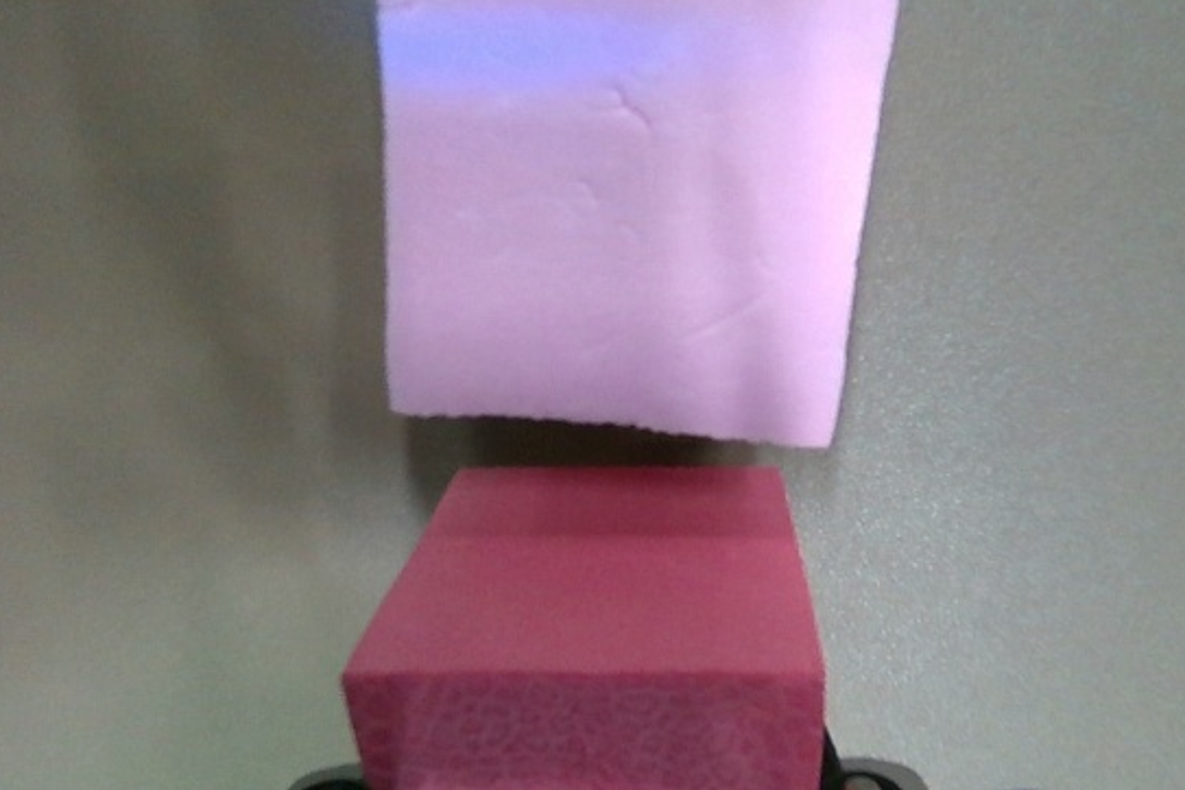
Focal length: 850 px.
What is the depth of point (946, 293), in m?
0.166
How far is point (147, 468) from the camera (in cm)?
18.5
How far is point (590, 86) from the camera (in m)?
0.100
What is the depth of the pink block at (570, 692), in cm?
10.2
